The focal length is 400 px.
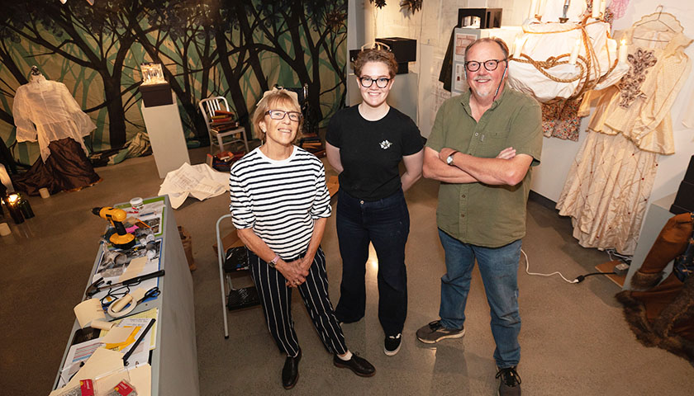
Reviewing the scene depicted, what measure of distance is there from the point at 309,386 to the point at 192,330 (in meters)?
0.78

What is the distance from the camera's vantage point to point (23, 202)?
14.0ft

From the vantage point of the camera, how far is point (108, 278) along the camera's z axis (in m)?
1.84

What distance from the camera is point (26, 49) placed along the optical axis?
5.21 meters

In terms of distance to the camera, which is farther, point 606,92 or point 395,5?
point 395,5

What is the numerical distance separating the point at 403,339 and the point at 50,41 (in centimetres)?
594

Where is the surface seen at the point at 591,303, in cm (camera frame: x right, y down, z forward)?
(169, 73, 275)

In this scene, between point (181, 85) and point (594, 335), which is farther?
point (181, 85)

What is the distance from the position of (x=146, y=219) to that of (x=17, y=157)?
4.60m

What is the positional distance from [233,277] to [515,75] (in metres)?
2.51

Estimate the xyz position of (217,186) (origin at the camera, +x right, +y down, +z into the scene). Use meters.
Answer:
(-1.54, -0.13, 4.73)

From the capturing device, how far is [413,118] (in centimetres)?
549

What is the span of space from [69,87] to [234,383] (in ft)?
17.4

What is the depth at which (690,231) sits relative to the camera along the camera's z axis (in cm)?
233

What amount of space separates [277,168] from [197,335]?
1.54 m

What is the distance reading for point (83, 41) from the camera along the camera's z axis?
5.45m

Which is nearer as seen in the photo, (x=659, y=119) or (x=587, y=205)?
(x=659, y=119)

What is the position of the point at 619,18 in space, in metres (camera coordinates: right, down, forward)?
(2.01, -1.33, 2.93)

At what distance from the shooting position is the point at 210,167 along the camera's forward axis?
505 cm

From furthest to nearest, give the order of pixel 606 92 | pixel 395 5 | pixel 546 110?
pixel 395 5, pixel 546 110, pixel 606 92

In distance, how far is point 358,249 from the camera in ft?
6.94

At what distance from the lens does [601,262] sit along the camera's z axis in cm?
316

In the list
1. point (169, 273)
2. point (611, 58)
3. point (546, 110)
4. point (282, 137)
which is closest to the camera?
point (282, 137)
